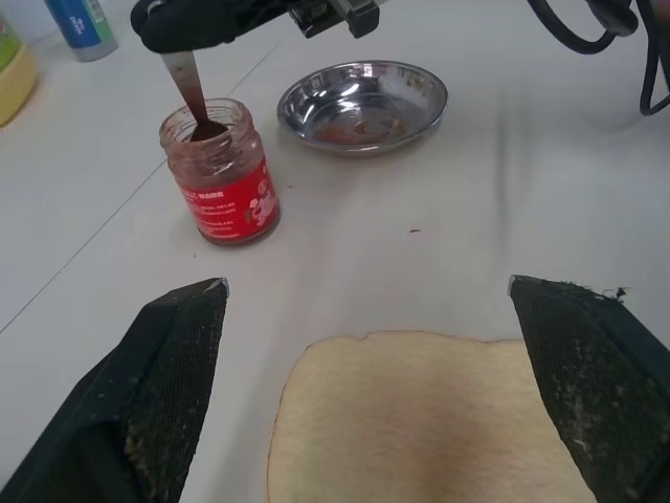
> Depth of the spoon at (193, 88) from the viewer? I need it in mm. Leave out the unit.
213
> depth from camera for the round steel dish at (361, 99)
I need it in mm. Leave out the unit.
373
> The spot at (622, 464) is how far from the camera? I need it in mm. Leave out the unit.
64
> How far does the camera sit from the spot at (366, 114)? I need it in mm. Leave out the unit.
359
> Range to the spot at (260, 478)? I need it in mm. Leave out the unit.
180
